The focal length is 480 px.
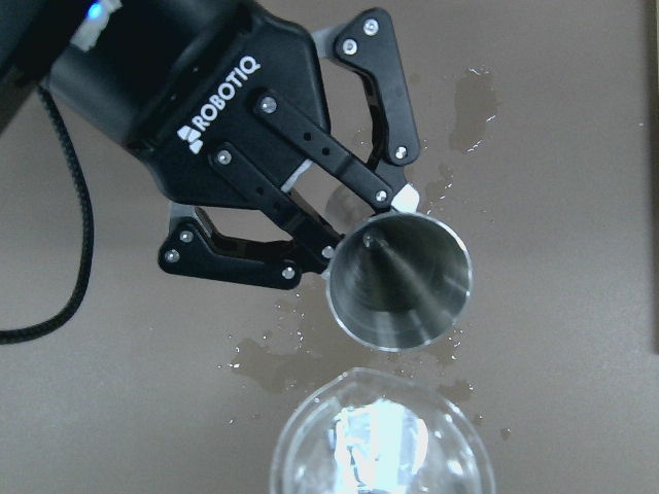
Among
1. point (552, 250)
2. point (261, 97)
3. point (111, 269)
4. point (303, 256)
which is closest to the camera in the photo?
point (261, 97)

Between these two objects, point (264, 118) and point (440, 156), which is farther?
point (440, 156)

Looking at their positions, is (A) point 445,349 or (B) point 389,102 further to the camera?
(A) point 445,349

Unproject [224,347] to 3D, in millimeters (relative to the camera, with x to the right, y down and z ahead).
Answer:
(-84, 81, 378)

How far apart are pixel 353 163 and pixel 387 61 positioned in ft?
0.13

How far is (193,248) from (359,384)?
225 millimetres

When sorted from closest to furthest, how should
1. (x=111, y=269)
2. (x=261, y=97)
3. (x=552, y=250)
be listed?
(x=261, y=97) → (x=552, y=250) → (x=111, y=269)

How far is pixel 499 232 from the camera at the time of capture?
35.9 centimetres

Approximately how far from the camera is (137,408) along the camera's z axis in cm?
38.5

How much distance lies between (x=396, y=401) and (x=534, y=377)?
0.11 m

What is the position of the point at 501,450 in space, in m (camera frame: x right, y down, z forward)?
(0.132, 0.158, 0.367)

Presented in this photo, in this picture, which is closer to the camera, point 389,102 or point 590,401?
point 389,102

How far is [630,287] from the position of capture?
13.94 inches

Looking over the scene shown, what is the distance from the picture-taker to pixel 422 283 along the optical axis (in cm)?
17.5

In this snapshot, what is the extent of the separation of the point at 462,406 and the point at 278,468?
152 millimetres

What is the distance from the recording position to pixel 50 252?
1.261 feet

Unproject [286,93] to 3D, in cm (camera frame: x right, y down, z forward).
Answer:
(-1.6, -5.5, 17.3)

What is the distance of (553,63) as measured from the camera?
0.35 meters

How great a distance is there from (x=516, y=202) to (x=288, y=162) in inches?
9.24

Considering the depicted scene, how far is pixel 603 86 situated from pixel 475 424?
0.888 feet

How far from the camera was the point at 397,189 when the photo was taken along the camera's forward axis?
192 millimetres

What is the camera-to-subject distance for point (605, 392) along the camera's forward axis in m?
0.36

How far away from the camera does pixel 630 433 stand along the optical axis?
35.9 cm
